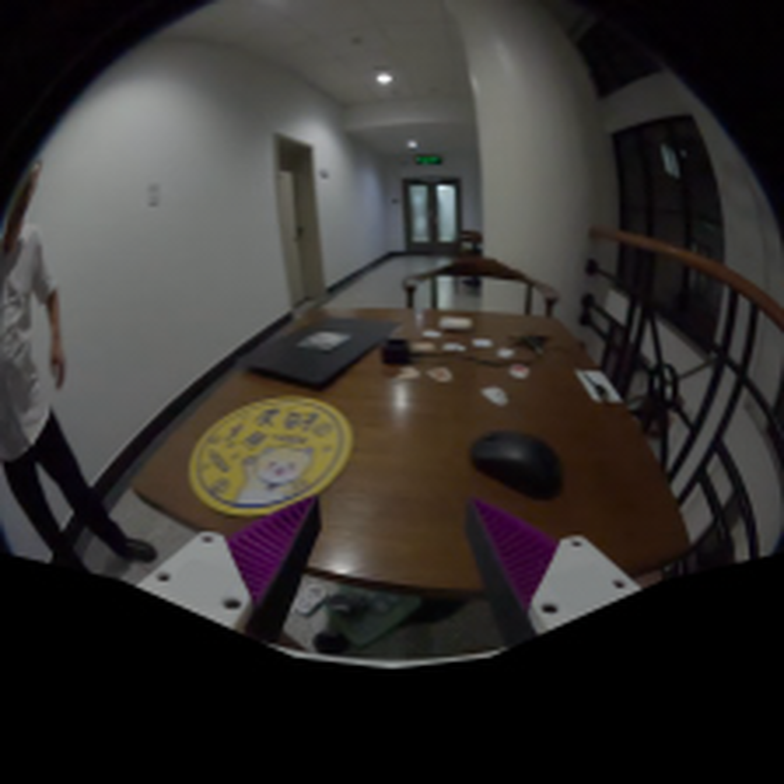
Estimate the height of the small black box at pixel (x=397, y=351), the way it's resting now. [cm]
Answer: ~3.2 cm
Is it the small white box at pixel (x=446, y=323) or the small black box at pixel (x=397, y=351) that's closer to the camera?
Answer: the small black box
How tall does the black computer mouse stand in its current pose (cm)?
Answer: ~3.9 cm
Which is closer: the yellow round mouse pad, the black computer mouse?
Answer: the black computer mouse
